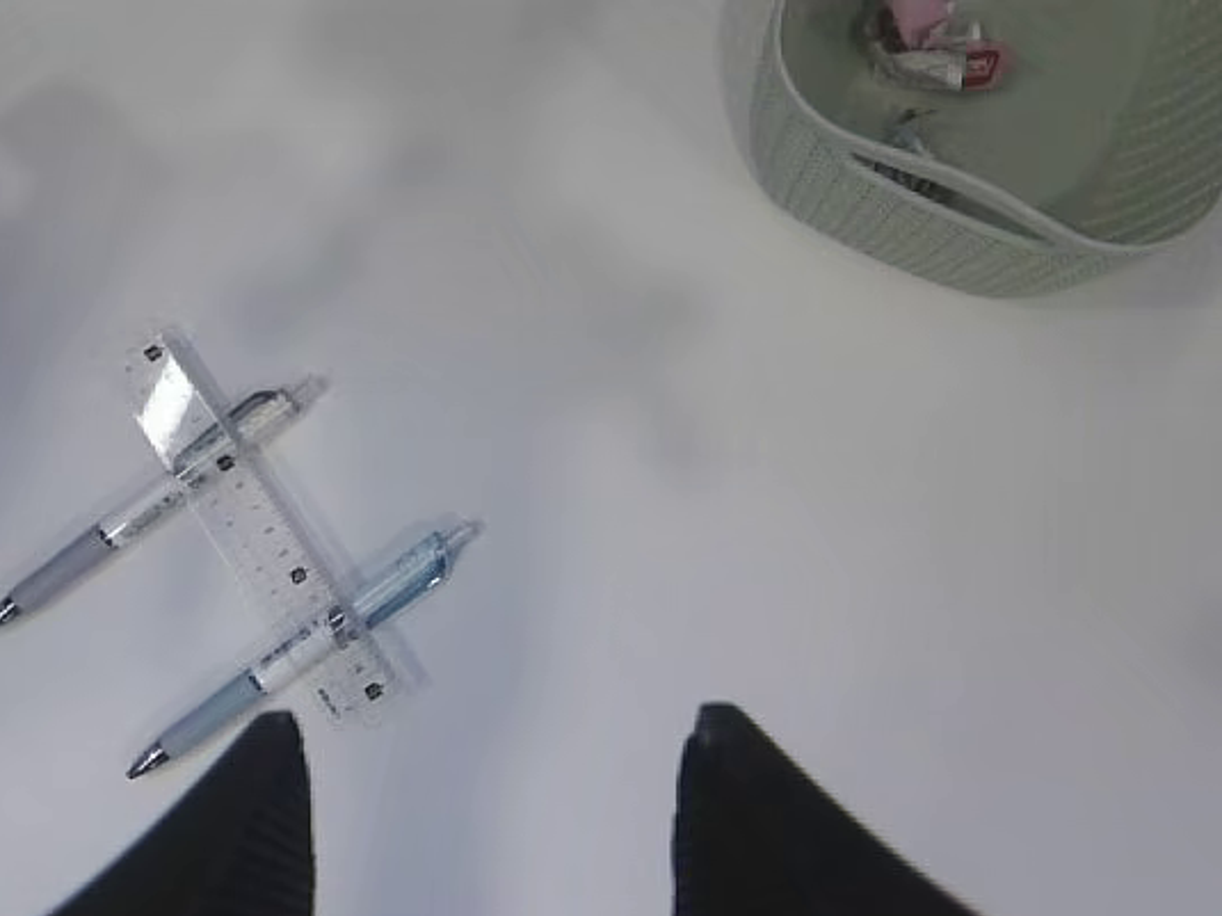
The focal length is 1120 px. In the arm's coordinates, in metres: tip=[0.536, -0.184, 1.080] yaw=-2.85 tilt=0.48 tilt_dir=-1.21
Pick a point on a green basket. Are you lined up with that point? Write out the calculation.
Green basket: at (832, 195)
Spot straight below the gripper: (495, 613)
Error right in the picture ≈ 0.116 m
Error up in the picture ≈ 0.145 m
Picture right, in the arm's axes = (cos(yaw), sin(yaw)) = (cos(-2.85), sin(-2.85)) = (-0.958, -0.287)
Picture up, in the arm's axes = (-sin(yaw), cos(yaw)) = (0.287, -0.958)
Move = error right · picture right + error up · picture up = 0.116 · (-0.958, -0.287) + 0.145 · (0.287, -0.958) = (-0.070, -0.172) m
Goal = tip + move = (0.536, -0.184) + (-0.070, -0.172) = (0.466, -0.356) m
Distance to move = √((-0.070)² + (-0.172)²) = 0.186 m
Lined up (within 0.02 m)? 0.186 ≥ 0.02, so no
